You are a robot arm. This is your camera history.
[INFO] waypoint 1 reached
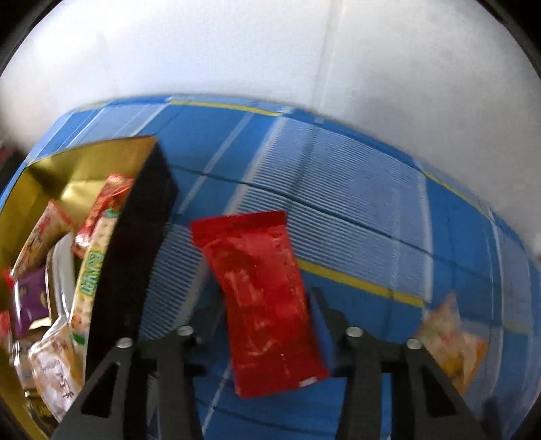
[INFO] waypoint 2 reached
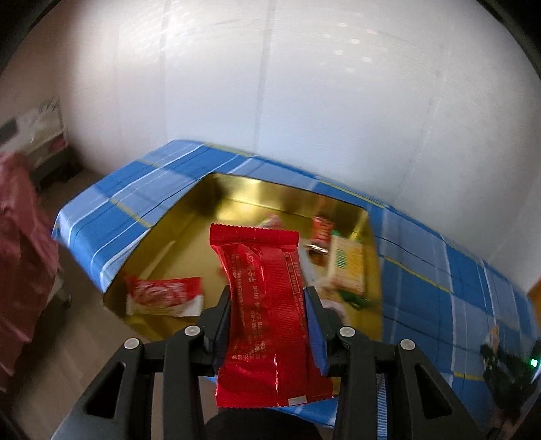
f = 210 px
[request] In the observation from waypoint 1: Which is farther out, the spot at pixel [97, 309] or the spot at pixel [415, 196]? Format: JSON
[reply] {"result": "spot at pixel [415, 196]"}
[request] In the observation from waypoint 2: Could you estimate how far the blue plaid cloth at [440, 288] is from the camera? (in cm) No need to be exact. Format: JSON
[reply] {"result_cm": 27}
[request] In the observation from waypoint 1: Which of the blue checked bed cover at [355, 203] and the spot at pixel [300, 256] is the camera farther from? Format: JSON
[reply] {"result": "blue checked bed cover at [355, 203]"}
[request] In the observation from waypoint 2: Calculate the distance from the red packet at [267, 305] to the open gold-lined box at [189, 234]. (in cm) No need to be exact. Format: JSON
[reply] {"result_cm": 23}
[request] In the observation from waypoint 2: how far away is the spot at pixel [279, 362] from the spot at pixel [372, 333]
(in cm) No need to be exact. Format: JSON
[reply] {"result_cm": 14}
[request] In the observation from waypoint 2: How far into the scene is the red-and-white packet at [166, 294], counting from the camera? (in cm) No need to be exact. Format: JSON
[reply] {"result_cm": 20}
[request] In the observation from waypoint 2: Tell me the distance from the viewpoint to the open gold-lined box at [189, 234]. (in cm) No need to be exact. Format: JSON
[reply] {"result_cm": 30}
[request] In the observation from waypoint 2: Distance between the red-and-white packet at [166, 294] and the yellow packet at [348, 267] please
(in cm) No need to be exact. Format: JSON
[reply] {"result_cm": 23}
